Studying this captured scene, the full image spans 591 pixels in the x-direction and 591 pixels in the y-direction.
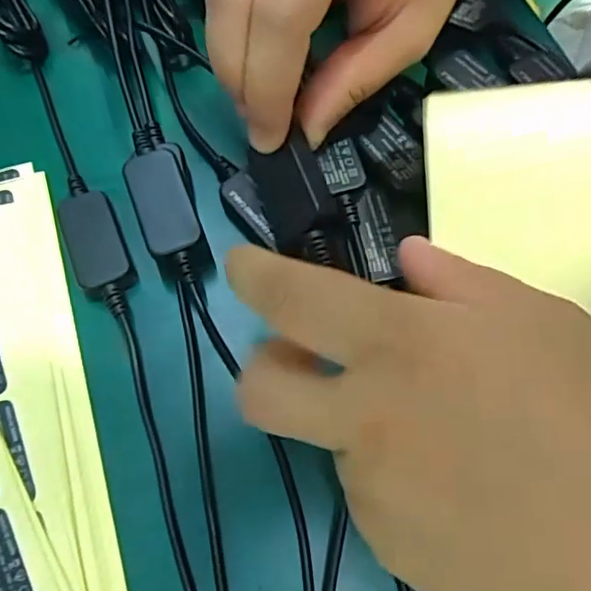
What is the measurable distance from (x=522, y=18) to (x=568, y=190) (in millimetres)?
125

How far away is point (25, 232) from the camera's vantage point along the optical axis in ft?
0.72

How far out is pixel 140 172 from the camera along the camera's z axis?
20.7 centimetres

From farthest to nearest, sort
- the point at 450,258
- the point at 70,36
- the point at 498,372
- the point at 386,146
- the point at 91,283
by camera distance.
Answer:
the point at 70,36
the point at 386,146
the point at 91,283
the point at 450,258
the point at 498,372

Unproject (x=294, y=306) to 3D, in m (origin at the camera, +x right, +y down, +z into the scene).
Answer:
(0.000, 0.003, 0.132)

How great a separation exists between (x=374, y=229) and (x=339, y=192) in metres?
0.02

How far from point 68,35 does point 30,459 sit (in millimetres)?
199

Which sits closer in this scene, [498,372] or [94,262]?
[498,372]

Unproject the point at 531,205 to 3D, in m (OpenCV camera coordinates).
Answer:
(0.073, -0.028, 0.170)

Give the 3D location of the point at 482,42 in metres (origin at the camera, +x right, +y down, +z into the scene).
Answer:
(0.084, -0.114, 0.245)

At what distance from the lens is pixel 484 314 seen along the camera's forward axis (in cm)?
12.5

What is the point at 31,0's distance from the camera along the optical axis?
264mm

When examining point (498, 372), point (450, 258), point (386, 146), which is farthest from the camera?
point (386, 146)

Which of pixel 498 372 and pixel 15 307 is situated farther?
pixel 15 307

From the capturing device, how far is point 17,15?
25.6 cm

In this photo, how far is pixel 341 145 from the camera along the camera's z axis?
21.2 cm

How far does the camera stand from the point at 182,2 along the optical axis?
266mm

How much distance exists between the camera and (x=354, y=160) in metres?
0.21

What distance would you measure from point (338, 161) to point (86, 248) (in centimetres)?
10.4

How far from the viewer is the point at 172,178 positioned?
20.6cm

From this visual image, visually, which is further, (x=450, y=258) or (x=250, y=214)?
(x=250, y=214)

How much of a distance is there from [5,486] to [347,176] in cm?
16.4

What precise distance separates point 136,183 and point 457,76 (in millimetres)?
137
